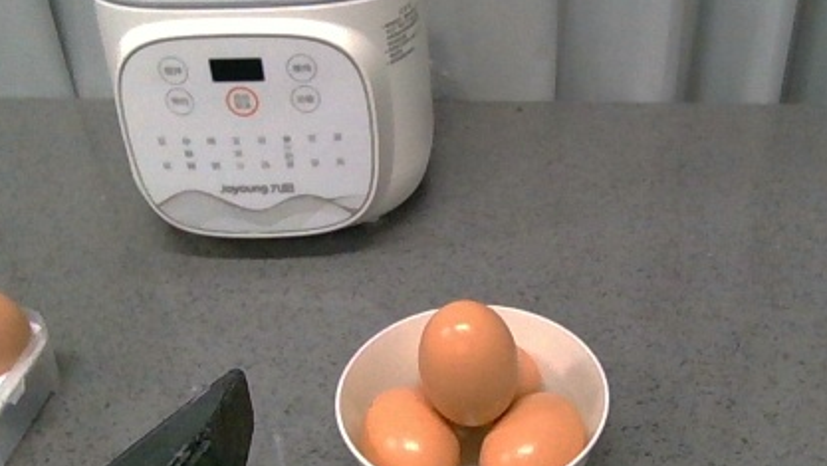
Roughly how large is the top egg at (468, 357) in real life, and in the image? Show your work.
True span ≈ 5.2 cm
Edges: (468, 300), (468, 425)
Span in the image = 425 - 300 = 125 px
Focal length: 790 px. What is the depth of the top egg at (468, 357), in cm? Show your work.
Distance from the camera = focal length · true span / span in the image = 790 · 5.2 / 125 = 32.9 cm
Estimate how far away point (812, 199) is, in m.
0.58
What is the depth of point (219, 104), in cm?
45.7
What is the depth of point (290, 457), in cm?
37.4
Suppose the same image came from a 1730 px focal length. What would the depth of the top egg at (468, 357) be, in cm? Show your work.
Distance from the camera = focal length · true span / span in the image = 1730 · 5.2 / 125 = 72.0 cm
